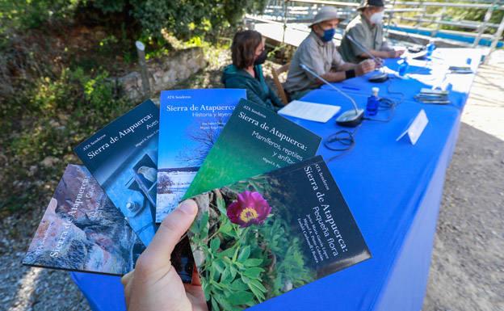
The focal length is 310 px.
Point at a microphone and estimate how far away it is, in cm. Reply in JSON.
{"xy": [347, 115], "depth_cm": 150.7}
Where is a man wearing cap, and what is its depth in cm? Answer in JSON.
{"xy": [321, 57], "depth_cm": 220.4}
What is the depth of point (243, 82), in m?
1.771
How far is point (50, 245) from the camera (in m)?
0.635
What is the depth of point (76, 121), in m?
2.200
